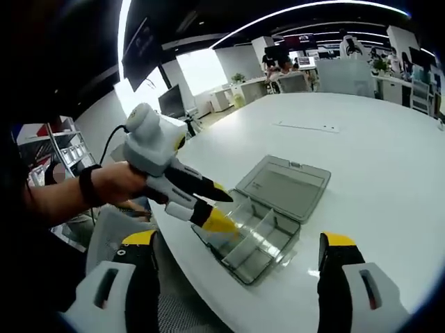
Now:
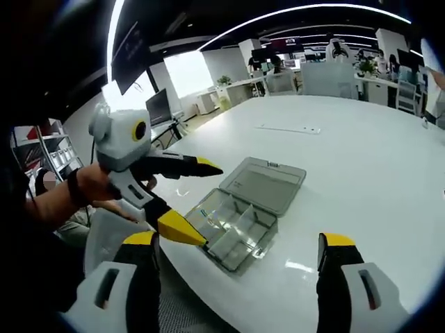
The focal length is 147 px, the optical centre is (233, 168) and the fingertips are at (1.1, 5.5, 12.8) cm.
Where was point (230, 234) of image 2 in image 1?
[247, 241]
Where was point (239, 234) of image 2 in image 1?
[257, 241]
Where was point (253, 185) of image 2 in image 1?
[273, 187]
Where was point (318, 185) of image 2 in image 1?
[341, 186]
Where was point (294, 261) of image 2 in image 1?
[315, 269]
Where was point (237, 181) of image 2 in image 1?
[256, 182]
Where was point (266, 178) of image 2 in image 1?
[287, 180]
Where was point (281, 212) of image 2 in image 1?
[304, 218]
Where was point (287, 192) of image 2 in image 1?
[310, 196]
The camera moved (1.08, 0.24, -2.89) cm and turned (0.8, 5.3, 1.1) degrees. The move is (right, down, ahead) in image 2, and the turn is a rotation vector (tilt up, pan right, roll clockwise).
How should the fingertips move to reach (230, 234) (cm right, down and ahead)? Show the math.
In image 1: (247, 241)
Lens distortion: too large to triangulate
Estimated depth ≈ 22.8 cm
Right of the camera ≈ -0.6 cm
Down from the camera ≈ 11.2 cm
From the fingertips = (right, down, depth) − fingertips = (-0.6, 11.2, 22.8) − (1.1, 5.5, 12.8) = (-1.7, 5.7, 10.0) cm
Between the fingers? no
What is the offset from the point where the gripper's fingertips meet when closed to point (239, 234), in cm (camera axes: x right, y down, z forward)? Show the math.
In image 1: (257, 241)
Lens distortion: small
Corrected for the turn = (257, 241) rotated by (-0.8, -5.3, -1.1) degrees = (245, 242)
Parallax in y = 242 − 234 = 8 px, too small to triangulate
Estimated depth ≈ 25.0 cm
Right of the camera ≈ 1.0 cm
Down from the camera ≈ 12.3 cm
From the fingertips = (right, down, depth) − fingertips = (1.0, 12.3, 25.0) − (1.1, 5.5, 12.8) = (-0.1, 6.8, 12.2) cm
Between the fingers? no
